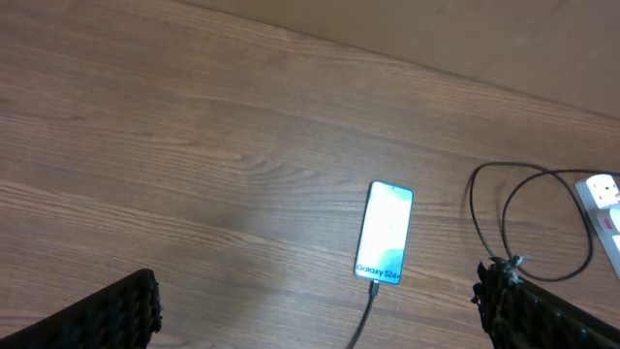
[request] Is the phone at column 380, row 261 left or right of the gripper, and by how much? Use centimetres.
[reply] Roughly 11.1 centimetres right for the phone at column 380, row 261.
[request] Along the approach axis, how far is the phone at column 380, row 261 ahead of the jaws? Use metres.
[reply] 0.320 metres more.
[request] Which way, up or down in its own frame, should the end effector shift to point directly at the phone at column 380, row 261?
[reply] Move the gripper down.
